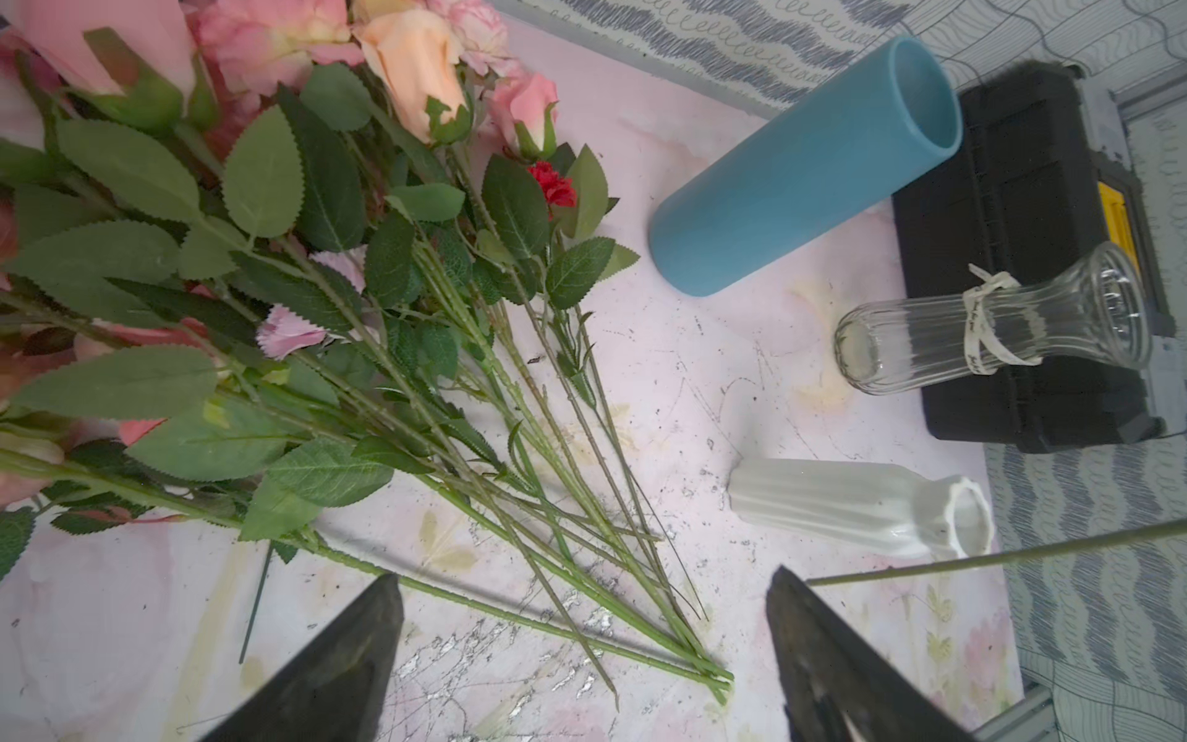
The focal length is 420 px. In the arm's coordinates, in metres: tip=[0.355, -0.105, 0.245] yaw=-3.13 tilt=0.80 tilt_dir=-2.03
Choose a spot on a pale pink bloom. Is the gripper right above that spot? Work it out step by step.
Pale pink bloom: at (266, 39)
Spot straight below the gripper: (459, 511)
Offset right in the image ≈ -0.108 m
Offset up in the image ≈ 0.195 m
Image right, in the arm's axes = (cos(yaw), sin(yaw)) = (cos(-3.13), sin(-3.13)) = (-1.000, -0.012)
Image up, in the arm's axes = (-sin(yaw), cos(yaw)) = (0.012, -1.000)
Move = offset right × image right + offset up × image up = -0.108 × (-1.000, -0.012) + 0.195 × (0.012, -1.000) = (0.110, -0.194) m
Target = tip + move = (0.355, -0.105) + (0.110, -0.194) = (0.465, -0.299) m
Distance to move = √(0.110² + (-0.194)²) = 0.223 m
Lined up (within 0.02 m)? 0.223 ≥ 0.02, so no
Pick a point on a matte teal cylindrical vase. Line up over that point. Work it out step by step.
Matte teal cylindrical vase: at (872, 130)
Spot straight below the gripper: (459, 511)
Offset right in the image ≈ 0.184 m
Offset up in the image ≈ 0.195 m
Image right, in the arm's axes = (cos(yaw), sin(yaw)) = (cos(-3.13), sin(-3.13)) = (-1.000, -0.012)
Image up, in the arm's axes = (-sin(yaw), cos(yaw)) = (0.012, -1.000)
Move = offset right × image right + offset up × image up = 0.184 × (-1.000, -0.012) + 0.195 × (0.012, -1.000) = (-0.182, -0.197) m
Target = tip + move = (0.355, -0.105) + (-0.182, -0.197) = (0.173, -0.302) m
Distance to move = √((-0.182)² + (-0.197)²) = 0.268 m
Lined up to begin with (within 0.02 m)? 0.268 ≥ 0.02, so no
